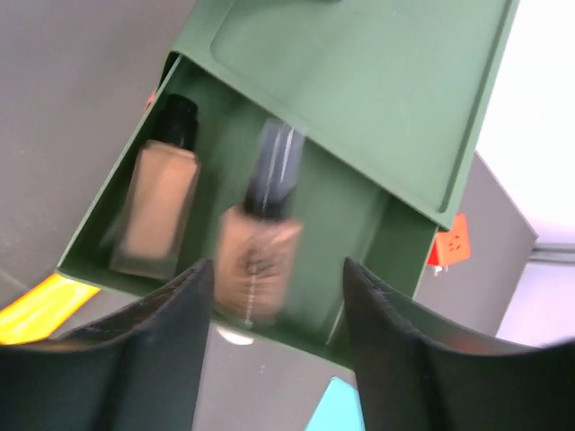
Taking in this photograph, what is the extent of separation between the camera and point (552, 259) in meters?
0.640

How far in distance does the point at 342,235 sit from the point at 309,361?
0.222 meters

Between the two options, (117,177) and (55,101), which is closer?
(117,177)

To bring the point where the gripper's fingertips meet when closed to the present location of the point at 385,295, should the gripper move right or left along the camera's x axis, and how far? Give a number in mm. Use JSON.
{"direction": "right", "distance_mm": 32}

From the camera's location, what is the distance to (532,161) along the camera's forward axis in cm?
53.0

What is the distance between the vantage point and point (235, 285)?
180 mm

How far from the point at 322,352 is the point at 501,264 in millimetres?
514

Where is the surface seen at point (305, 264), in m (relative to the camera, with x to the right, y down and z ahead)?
(0.013, 0.033, 0.256)

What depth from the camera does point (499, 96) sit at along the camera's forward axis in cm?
47.8

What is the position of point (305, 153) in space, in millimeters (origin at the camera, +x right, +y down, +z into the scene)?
(13, -47, 251)

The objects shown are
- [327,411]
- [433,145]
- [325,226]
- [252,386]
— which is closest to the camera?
[433,145]

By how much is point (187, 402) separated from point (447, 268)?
51.4 cm

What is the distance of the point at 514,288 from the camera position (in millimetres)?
616

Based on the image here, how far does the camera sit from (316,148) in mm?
254

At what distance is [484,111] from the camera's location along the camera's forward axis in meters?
0.240

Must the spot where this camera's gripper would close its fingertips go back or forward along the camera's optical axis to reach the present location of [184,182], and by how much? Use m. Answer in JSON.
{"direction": "forward", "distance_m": 0.035}

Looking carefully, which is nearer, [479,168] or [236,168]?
[236,168]

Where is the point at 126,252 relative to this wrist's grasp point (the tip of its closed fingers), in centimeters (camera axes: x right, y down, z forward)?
(-7.6, -0.3, 2.3)

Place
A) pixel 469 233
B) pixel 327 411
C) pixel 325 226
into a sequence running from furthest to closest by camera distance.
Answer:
pixel 469 233, pixel 327 411, pixel 325 226

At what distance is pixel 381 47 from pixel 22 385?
0.216 metres

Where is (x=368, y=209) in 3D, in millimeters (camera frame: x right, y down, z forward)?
(64, -7, 278)

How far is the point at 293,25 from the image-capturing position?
174 millimetres

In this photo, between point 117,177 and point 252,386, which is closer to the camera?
point 117,177

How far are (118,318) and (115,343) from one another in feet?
0.071

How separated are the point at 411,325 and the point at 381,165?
0.131m

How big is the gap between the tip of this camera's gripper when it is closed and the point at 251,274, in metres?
0.032

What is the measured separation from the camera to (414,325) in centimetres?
8.1
